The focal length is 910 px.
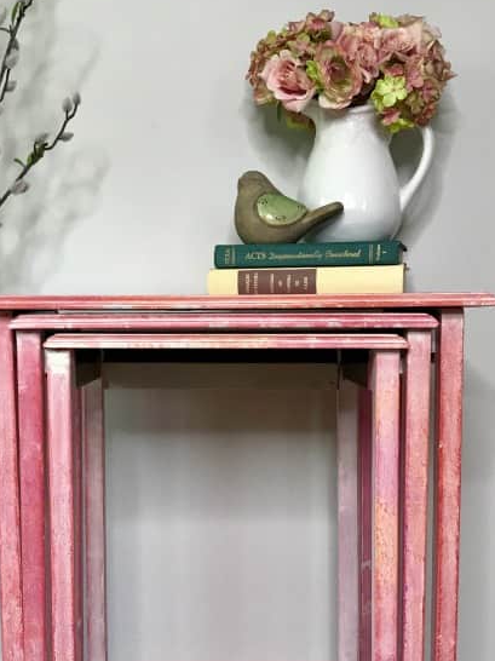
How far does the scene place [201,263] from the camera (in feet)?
4.84

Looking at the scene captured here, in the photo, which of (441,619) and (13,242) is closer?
(441,619)

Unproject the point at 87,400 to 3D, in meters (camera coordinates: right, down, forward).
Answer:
(-0.24, 0.11, 1.35)

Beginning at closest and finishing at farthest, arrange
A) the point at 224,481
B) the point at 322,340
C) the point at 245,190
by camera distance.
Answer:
the point at 322,340, the point at 245,190, the point at 224,481

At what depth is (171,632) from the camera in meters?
1.46

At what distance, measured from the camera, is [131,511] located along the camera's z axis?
4.81 ft

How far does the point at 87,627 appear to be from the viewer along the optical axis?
1.37 metres

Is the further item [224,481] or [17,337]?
[224,481]

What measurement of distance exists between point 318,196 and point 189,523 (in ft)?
1.87

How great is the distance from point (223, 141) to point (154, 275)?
9.5 inches

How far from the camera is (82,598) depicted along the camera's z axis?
1.38 metres

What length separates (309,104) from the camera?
1.34 m

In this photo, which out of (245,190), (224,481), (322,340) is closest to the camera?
(322,340)

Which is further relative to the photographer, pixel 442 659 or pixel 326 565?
pixel 326 565

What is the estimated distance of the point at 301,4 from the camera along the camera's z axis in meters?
1.48

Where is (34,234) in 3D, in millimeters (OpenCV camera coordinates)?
(-345, -155, 1465)

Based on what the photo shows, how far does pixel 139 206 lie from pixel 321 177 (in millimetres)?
331

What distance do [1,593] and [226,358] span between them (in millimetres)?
457

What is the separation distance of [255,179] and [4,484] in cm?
54

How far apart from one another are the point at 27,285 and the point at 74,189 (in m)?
0.17

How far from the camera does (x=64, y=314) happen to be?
1.07m

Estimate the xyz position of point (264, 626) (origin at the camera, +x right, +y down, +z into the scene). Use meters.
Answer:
(0.03, 0.49, 1.47)

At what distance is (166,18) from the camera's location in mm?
1471
